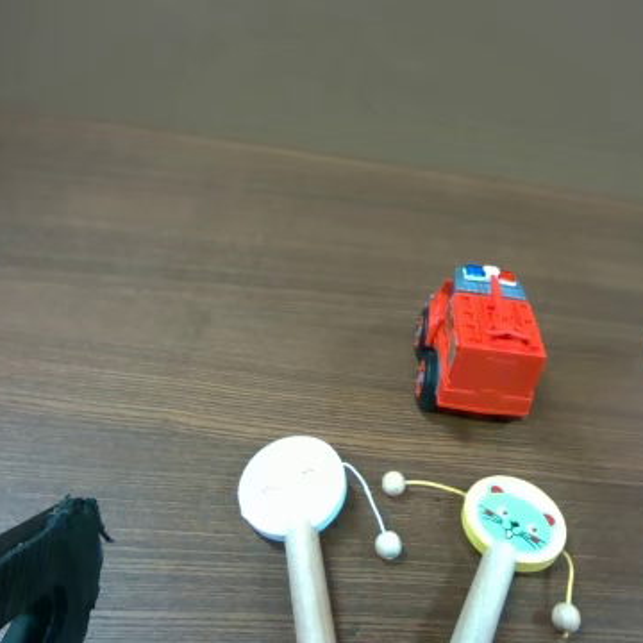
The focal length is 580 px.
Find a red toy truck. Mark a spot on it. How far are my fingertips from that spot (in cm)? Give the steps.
Where the fingertips would meet: pixel (378, 528), depth ≈ 9.5 cm
Red toy truck: pixel (484, 342), depth ≈ 29.1 cm
Forward = object depth - fingertip depth = 29.1 - 9.5 = 19.6 cm
Right of the fingertips ≈ 5.1 cm
Down from the fingertips ≈ -2.4 cm
Straight-line distance = sqrt(forward^2 + right^2 + down^2) = sqrt(19.6^2 + 5.1^2 + (-2.4)^2) = 20.4 cm
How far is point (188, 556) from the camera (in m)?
0.25
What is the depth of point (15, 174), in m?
0.47
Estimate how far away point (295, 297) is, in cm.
40.5
